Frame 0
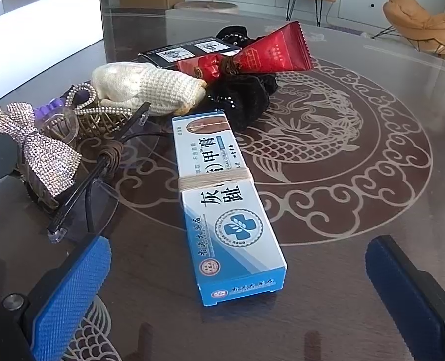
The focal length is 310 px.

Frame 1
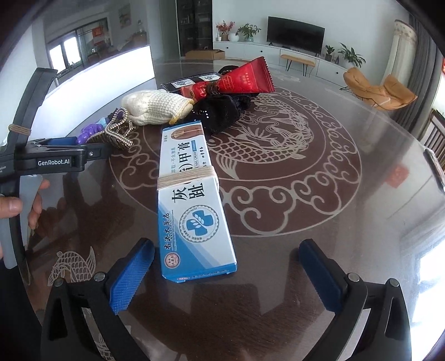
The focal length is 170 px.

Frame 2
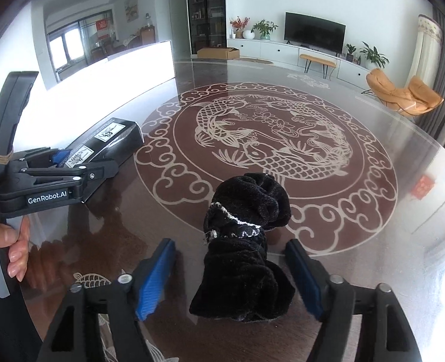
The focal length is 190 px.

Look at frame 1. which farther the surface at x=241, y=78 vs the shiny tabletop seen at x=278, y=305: The surface at x=241, y=78.
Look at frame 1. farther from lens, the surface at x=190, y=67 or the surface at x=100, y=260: The surface at x=190, y=67.
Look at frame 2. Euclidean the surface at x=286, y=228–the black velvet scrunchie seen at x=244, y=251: 59 mm.
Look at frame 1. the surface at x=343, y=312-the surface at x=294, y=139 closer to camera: The surface at x=343, y=312.
